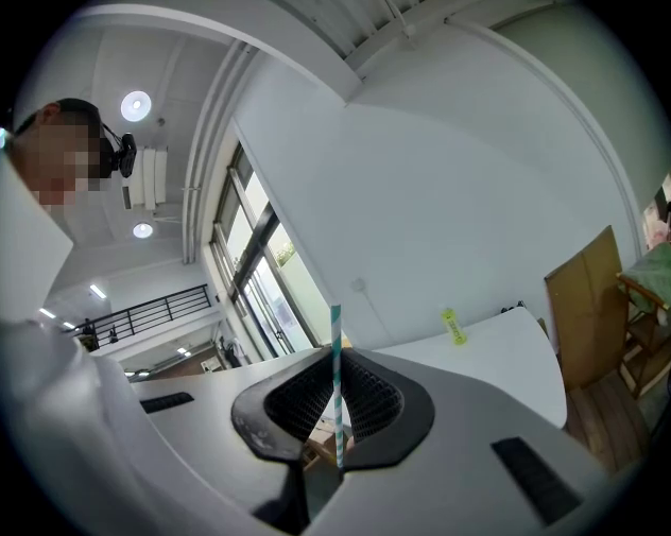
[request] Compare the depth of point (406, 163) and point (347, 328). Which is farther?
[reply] point (347, 328)
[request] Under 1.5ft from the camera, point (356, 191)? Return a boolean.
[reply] False
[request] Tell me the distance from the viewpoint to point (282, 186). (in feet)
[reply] 4.8
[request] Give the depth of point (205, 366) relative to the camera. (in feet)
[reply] 13.4
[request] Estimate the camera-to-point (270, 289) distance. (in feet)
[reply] 8.4
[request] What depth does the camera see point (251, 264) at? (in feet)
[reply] 8.9
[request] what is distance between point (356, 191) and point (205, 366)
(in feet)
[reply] 22.3
